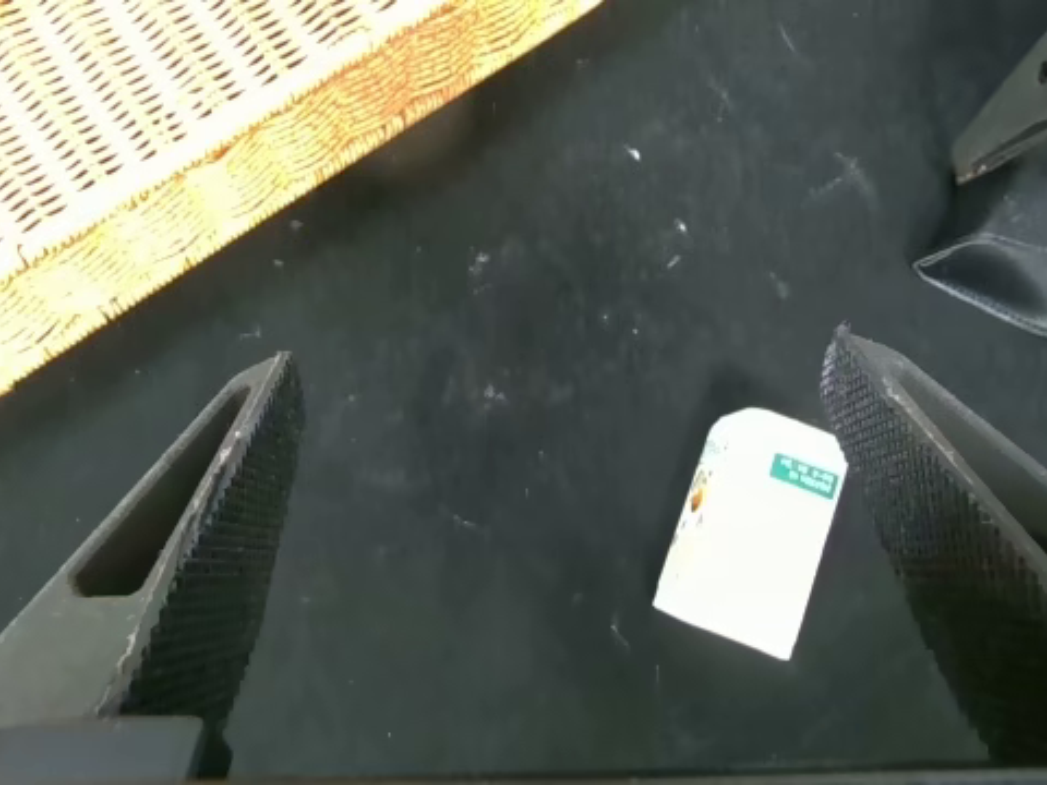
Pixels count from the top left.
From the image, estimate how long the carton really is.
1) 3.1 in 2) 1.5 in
1) 3.1 in
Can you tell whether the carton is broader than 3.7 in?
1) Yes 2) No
2) No
